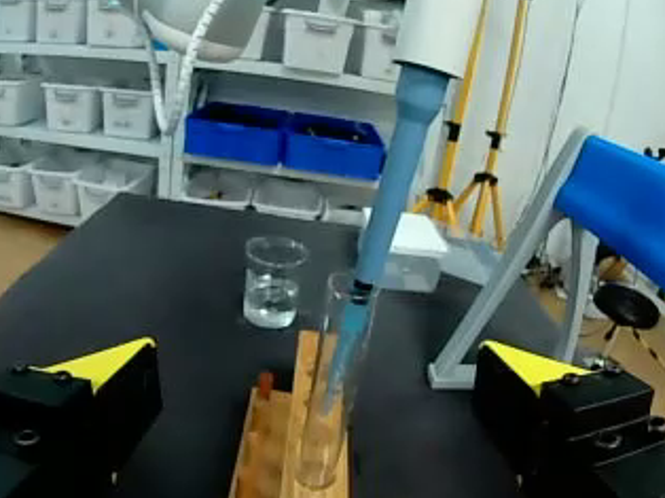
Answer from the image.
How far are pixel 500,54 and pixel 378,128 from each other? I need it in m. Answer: 0.810 metres
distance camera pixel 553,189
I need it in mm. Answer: 342 millimetres
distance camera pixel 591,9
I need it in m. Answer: 2.061 metres
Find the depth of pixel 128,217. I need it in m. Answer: 0.659 metres
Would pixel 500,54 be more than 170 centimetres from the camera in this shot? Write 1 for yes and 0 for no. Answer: 1
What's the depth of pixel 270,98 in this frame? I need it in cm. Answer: 228.8 centimetres
